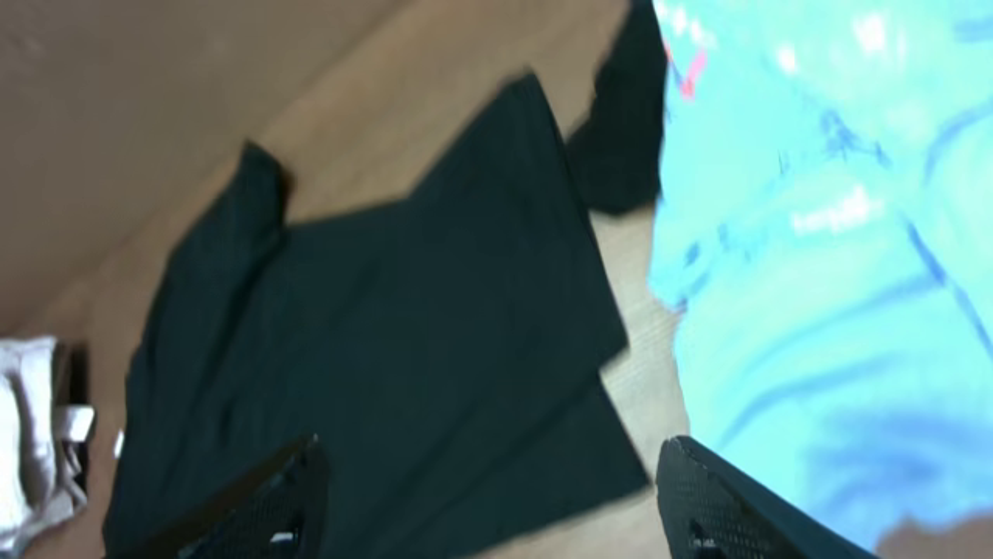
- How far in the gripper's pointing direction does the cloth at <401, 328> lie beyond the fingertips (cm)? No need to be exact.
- 35 cm
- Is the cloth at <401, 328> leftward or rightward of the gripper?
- left
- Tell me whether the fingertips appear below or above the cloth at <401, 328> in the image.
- below
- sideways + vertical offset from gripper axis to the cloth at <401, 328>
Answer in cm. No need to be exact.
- 9 cm to the left and 18 cm down
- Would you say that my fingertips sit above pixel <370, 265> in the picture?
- no
